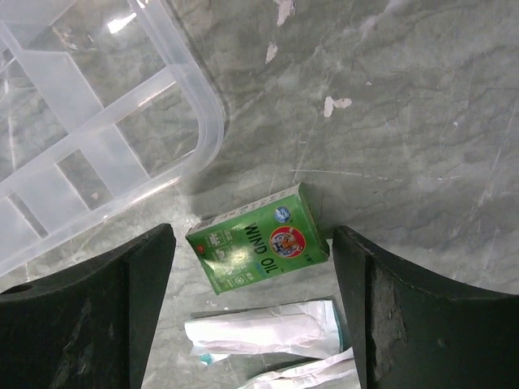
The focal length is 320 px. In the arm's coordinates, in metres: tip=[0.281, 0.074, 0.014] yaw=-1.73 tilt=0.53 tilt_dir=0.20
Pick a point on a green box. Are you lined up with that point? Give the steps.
Green box: pixel (269, 238)
Where the gripper would land: (259, 228)
Gap right in the image ≈ 0.007 m
Gap up in the image ≈ 0.004 m
Image right, in the arm's axes = (cos(yaw), sin(yaw)) = (cos(-1.73), sin(-1.73)) = (-0.159, -0.987)
Image up, in the arm's axes = (-sin(yaw), cos(yaw)) = (0.987, -0.159)
Move = gap right × image right + gap up × image up = 0.007 × (-0.159, -0.987) + 0.004 × (0.987, -0.159) = (0.003, -0.008) m
Goal = tip + move = (0.281, 0.074) + (0.003, -0.008) = (0.284, 0.066) m
Length of the move = √(0.003² + (-0.008)²) = 0.009 m
Lined up (within 0.02 m)? 0.009 < 0.02, so yes
